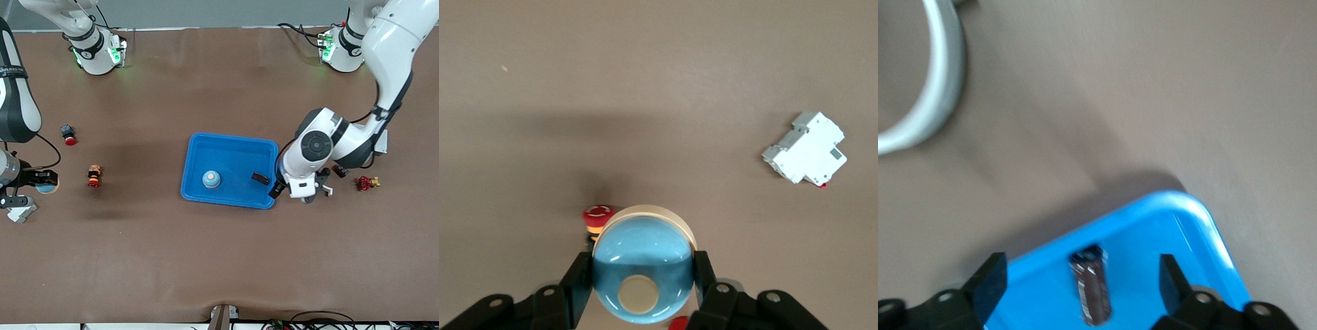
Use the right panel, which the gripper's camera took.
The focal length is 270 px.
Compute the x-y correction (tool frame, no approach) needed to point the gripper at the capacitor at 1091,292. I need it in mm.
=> 3mm right; 48mm down
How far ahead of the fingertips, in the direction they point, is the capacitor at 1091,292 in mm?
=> ~56mm
